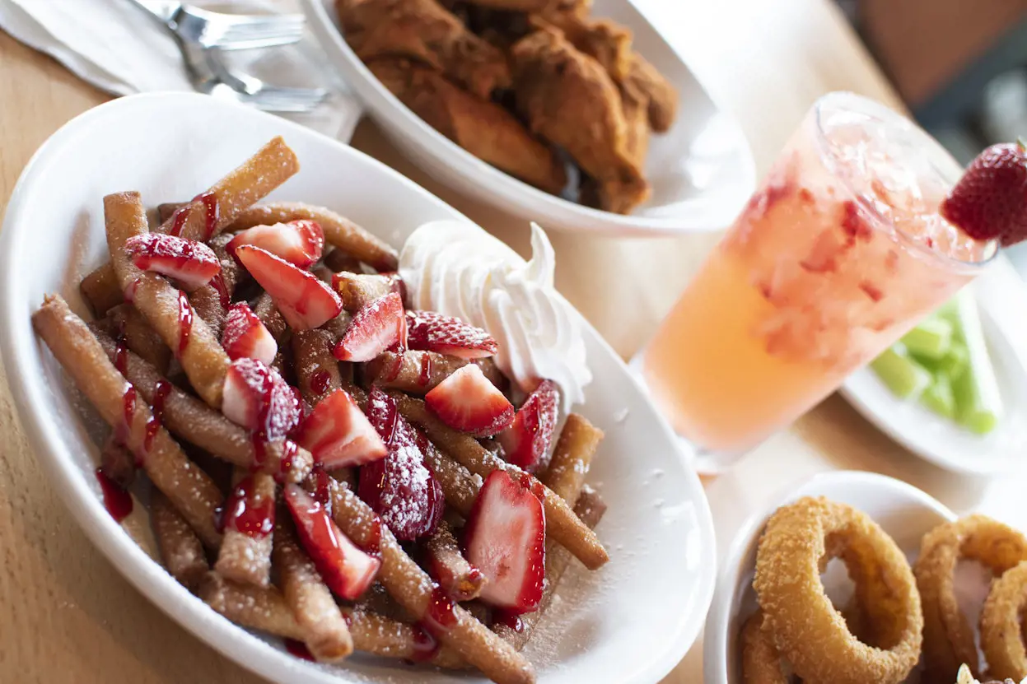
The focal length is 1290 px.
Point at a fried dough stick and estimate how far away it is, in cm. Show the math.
Position in the image: (287, 626)
Endpoints: (199, 592), (466, 666)
Size in the image = √((466 - 199)² + (666 - 592)²) = 277 px
True size ≈ 7.3 cm
Distance from the camera = focal length · true size / size in the image = 1290 · 7.3 / 277 = 34.0 cm
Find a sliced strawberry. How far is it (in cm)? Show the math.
Position in the image: (400, 476)
Endpoints: (376, 388), (417, 537)
Size in the image = √((417 - 376)² + (537 - 388)²) = 155 px
True size ≈ 4.6 cm
Distance from the camera = focal length · true size / size in the image = 1290 · 4.6 / 155 = 38.3 cm
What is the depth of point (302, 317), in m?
0.40
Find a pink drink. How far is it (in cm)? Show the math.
Position in the image: (811, 278)
Endpoints: (679, 432), (928, 137)
Size in the image = √((928 - 679)² + (432 - 137)²) = 386 px
True size ≈ 14.8 cm
Distance from the camera = focal length · true size / size in the image = 1290 · 14.8 / 386 = 49.5 cm
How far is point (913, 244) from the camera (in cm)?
45.8
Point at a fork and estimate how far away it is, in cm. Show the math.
Position in the image: (244, 83)
Endpoints: (186, 62), (312, 108)
Size in the image = √((312 - 186)² + (108 - 62)²) = 134 px
True size ≈ 5.5 cm
Distance from the camera = focal length · true size / size in the image = 1290 · 5.5 / 134 = 52.9 cm
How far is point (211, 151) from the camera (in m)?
0.44
